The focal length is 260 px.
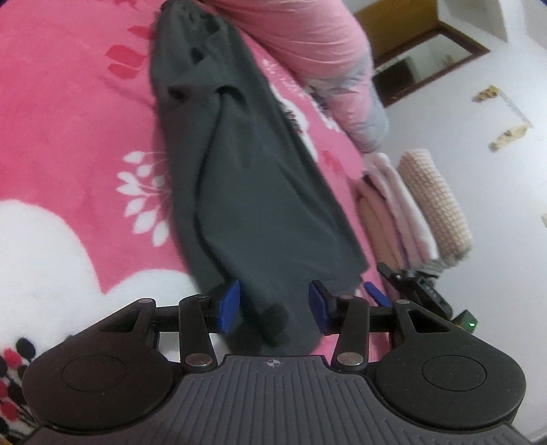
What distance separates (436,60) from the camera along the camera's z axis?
6.435 feet

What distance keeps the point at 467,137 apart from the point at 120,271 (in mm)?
1893

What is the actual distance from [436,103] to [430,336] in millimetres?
2094

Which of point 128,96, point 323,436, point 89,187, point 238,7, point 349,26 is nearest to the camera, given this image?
point 323,436

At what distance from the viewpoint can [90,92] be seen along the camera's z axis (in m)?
0.146

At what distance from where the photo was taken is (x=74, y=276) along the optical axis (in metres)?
0.099

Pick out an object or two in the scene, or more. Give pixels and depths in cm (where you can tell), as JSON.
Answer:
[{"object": "dark grey garment", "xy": [246, 178]}, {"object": "pink flowered bed cover", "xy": [68, 137], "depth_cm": 12.1}, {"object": "rolled pink quilt", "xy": [301, 45], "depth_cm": 54.7}]

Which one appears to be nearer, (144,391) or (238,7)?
(144,391)

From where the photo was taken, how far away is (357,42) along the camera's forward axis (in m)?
0.589

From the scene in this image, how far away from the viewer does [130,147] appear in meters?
0.164

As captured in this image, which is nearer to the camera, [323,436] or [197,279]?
[323,436]

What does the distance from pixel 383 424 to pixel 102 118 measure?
0.746ft

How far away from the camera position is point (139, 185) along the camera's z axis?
0.522 feet

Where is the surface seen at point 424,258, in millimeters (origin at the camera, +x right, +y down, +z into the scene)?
(301, 69, 447)

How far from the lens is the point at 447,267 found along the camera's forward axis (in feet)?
1.764

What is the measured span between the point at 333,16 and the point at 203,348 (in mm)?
727

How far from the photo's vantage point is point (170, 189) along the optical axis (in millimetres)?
179

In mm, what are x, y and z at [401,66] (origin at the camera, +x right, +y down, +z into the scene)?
(1468, -1811, 2259)
